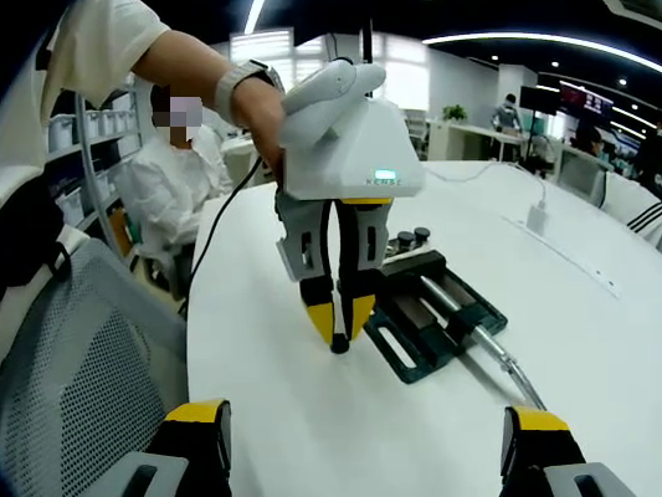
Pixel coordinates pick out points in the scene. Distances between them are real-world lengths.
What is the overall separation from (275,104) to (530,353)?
1.029 feet

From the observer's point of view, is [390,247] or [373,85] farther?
[390,247]

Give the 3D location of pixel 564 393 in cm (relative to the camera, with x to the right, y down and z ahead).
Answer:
(21.1, 12.6, 14.0)

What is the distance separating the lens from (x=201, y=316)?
0.901ft

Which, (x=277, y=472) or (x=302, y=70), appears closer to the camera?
(x=277, y=472)

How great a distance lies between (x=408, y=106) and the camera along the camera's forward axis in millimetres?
4307

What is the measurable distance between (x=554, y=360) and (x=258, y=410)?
28.2 centimetres

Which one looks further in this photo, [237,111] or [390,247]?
[390,247]

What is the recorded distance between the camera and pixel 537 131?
2842mm

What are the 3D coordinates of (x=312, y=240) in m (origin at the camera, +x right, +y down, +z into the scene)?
(-0.013, -0.006, 0.183)

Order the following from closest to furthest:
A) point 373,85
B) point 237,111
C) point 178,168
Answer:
point 373,85 < point 237,111 < point 178,168

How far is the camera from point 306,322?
0.843 feet

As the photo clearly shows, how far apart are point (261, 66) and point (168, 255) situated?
0.825 meters

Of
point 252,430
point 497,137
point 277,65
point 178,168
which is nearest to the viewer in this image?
point 252,430

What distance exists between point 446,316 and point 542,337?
0.124 m

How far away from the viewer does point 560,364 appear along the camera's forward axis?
16.6 centimetres

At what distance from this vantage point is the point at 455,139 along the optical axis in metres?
3.494

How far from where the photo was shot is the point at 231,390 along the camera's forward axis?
0.629ft

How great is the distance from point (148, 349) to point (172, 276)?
753 millimetres

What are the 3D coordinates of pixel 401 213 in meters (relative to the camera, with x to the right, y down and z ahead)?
(0.130, -0.068, 0.476)

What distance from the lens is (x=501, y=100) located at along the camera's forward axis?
14.050 ft

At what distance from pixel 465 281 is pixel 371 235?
17.3 centimetres

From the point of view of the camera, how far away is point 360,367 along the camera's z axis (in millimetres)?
206
